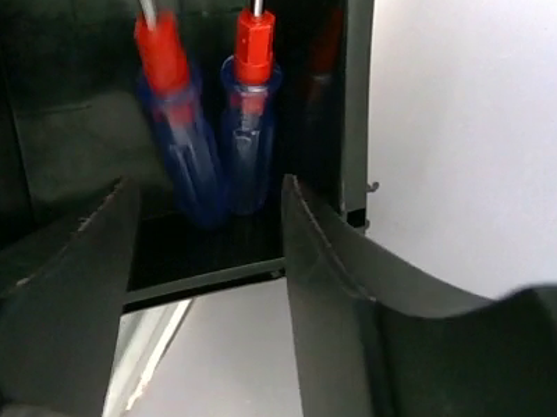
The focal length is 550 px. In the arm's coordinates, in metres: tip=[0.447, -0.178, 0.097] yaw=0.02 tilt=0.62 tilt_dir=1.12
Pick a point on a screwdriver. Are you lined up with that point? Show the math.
Screwdriver: at (192, 170)
Going straight down, the gripper lands at: (173, 136)
Offset right in the picture ≈ 0.008 m
Offset up in the picture ≈ -0.016 m
Picture right, in the arm's axes = (cos(yaw), sin(yaw)) = (cos(0.02), sin(0.02)) = (1.000, 0.020)
Picture up, in the arm's axes = (-sin(yaw), cos(yaw)) = (-0.020, 1.000)
Move = offset right · picture right + offset up · picture up = 0.008 · (1.000, 0.020) + (-0.016) · (-0.020, 1.000) = (0.008, -0.016) m
Target = tip + move = (0.447, -0.178) + (0.008, -0.016) = (0.455, -0.194) m
Length of the move = √(0.008² + (-0.016)²) = 0.018 m
Lined up (within 0.02 m)? 0.018 < 0.02, so yes
